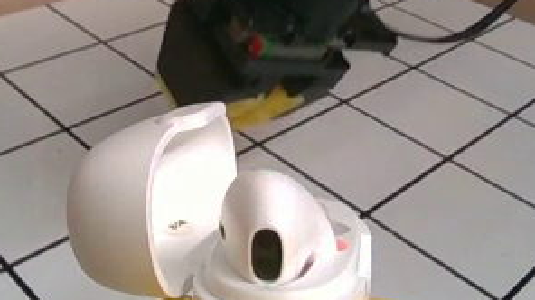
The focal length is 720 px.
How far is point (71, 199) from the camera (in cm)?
8.6
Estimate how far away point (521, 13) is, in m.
0.83
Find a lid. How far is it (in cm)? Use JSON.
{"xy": [143, 197], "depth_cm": 8.0}
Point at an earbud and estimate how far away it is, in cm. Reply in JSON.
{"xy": [277, 232], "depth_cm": 8.1}
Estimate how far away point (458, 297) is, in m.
0.41
